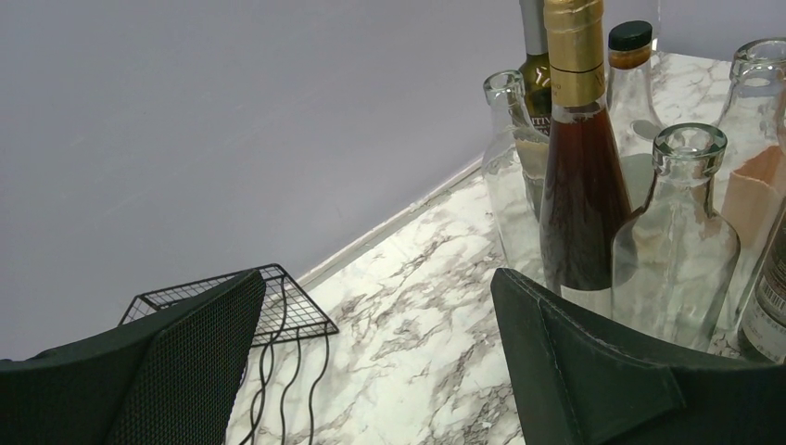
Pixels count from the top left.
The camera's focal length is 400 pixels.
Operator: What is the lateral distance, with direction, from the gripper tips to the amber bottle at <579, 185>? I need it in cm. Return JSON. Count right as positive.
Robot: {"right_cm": 13.4}
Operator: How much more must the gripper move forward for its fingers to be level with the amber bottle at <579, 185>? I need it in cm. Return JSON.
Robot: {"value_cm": 11.6}
